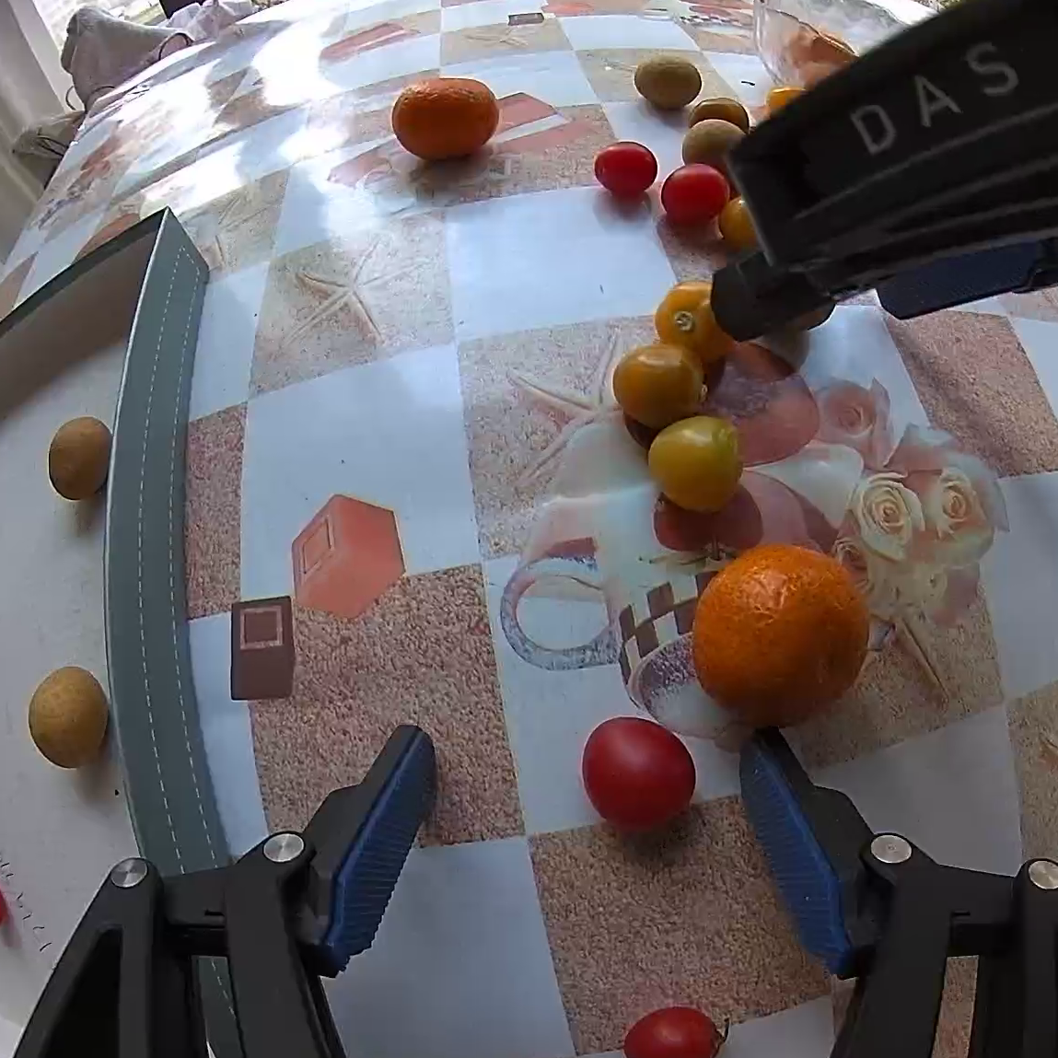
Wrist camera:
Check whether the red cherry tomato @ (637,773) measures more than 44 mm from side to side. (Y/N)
N.
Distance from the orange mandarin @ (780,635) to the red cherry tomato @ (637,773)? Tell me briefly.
Somewhere around 38 mm.
